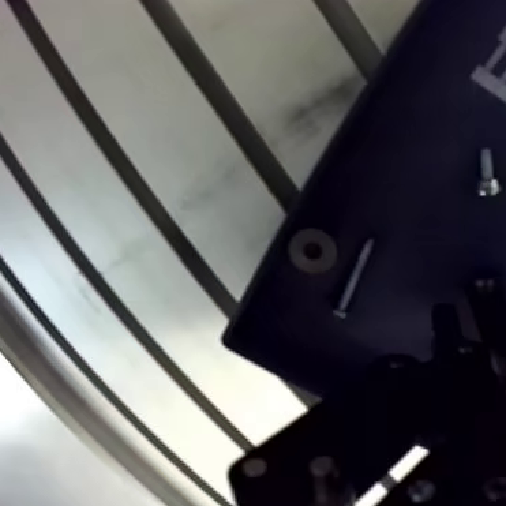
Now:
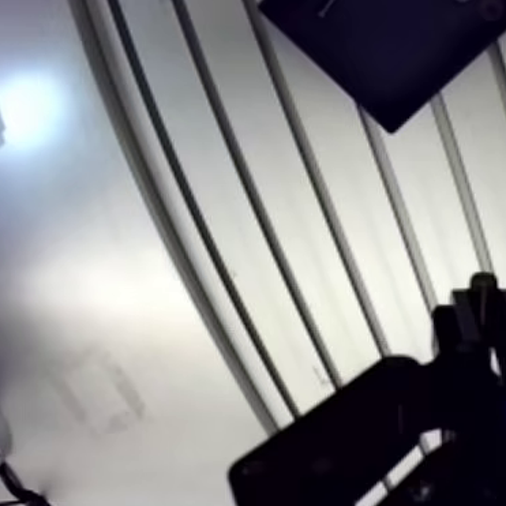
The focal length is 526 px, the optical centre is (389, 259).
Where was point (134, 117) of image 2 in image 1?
[123, 434]
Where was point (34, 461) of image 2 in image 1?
out of view
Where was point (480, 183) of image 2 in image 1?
out of view
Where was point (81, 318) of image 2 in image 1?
out of view
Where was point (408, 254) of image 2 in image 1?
out of view
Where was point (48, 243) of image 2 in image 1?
out of view
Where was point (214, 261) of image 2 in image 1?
out of view
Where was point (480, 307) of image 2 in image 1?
on the gripper
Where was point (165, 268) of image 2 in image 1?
out of view
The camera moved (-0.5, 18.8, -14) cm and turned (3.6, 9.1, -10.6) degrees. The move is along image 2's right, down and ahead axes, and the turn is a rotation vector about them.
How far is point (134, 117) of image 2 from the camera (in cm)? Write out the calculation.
In image 1: (123, 434)
Lens distortion: too large to triangulate
Depth by eye ≈ 35.7 cm
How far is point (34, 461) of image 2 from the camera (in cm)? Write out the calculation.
In image 1: out of view, so can't triangulate
Depth by eye ≈ 48.8 cm
